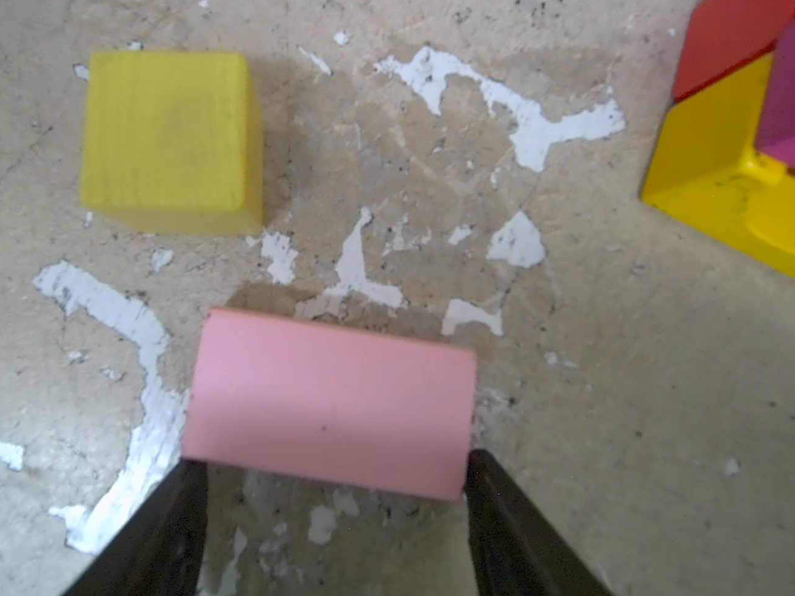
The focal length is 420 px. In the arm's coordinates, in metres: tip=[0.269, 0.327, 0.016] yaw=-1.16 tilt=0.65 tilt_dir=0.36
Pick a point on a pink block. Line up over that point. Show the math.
Pink block: pixel (331, 403)
Spot straight below the gripper: (331, 476)
Offset right in the picture ≈ 0.000 m
Offset up in the picture ≈ 0.017 m
Picture right, in the arm's axes = (cos(yaw), sin(yaw)) = (cos(-1.16), sin(-1.16)) = (0.399, -0.917)
Picture up, in the arm's axes = (-sin(yaw), cos(yaw)) = (0.917, 0.399)
Move = offset right · picture right + offset up · picture up = 0.000 · (0.399, -0.917) + 0.017 · (0.917, 0.399) = (0.016, 0.007) m
Target = tip + move = (0.269, 0.327) + (0.016, 0.007) = (0.285, 0.334) m
Length of the move = √(0.016² + 0.007²) = 0.017 m
Already lined up (within 0.02 m)? 0.017 < 0.02, so yes
